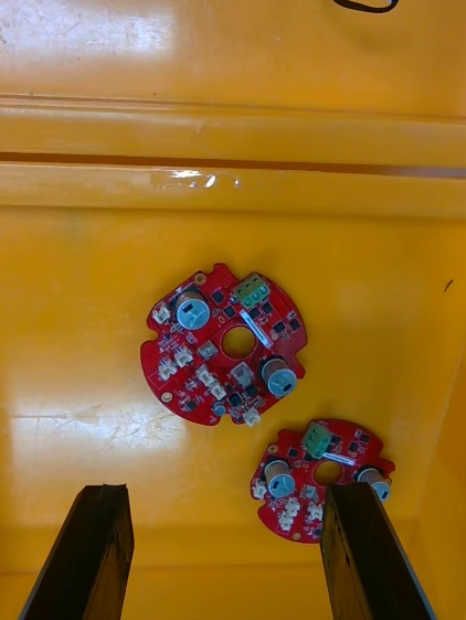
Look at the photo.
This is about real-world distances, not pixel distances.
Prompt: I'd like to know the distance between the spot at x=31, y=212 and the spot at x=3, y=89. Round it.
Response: about 6 centimeters

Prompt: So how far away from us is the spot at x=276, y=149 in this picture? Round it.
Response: about 15 centimeters

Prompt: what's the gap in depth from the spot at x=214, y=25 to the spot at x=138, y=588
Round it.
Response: about 12 centimeters

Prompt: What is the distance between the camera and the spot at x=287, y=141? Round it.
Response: about 15 centimeters

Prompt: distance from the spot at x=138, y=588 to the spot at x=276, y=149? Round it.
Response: about 31 centimeters

